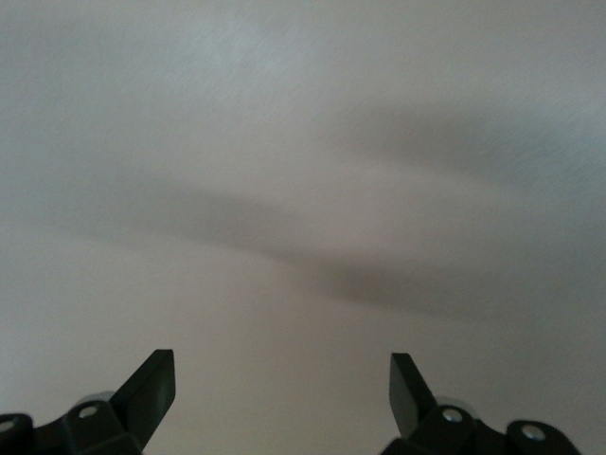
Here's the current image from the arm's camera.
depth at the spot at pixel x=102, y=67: 23.6 cm.
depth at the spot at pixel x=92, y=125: 25.0 cm.
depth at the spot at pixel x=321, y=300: 27.0 cm.
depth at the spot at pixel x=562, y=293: 24.3 cm.
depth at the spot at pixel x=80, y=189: 26.8 cm.
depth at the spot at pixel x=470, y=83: 21.0 cm.
